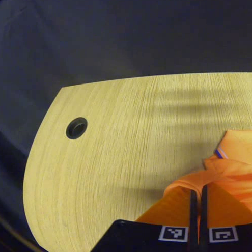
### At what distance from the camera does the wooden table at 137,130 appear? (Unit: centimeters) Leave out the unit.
27.4

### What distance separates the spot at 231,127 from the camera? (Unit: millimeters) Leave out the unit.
204

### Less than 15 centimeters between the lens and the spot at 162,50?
No.

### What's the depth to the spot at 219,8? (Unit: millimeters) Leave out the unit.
155

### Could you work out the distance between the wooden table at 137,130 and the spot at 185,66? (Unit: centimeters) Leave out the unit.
17.2

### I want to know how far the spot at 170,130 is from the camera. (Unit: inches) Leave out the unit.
9.8

